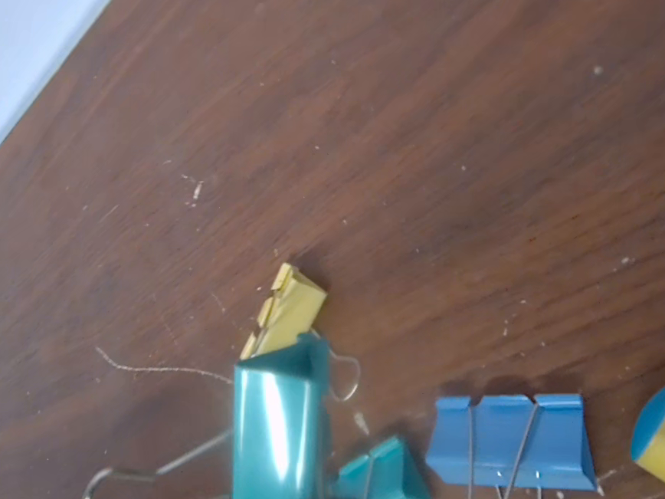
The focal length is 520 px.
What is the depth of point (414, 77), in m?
0.23
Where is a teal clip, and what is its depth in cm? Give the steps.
Location: (280, 419)
Opposite edges: (234, 456), (326, 458)
Span in pixels = sqrt((326 - 234)**2 + (458 - 456)**2) = 92 px
True span ~ 2.1 cm
Depth = focal length * true span / span in pixels = 520 * 2.1 / 92 = 11.9 cm
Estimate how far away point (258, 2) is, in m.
0.30
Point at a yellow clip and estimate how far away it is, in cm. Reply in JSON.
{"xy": [290, 307], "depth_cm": 23.4}
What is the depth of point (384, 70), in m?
0.24
